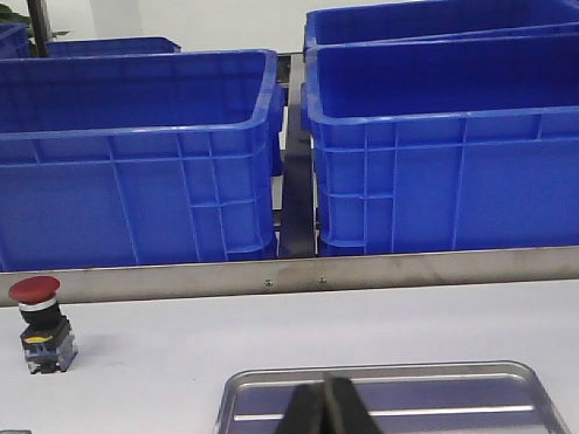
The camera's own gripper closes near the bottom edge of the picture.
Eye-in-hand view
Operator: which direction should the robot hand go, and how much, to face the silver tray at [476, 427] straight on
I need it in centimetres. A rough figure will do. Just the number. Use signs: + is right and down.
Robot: [11, 17]
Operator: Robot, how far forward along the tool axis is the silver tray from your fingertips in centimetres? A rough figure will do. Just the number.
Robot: 24
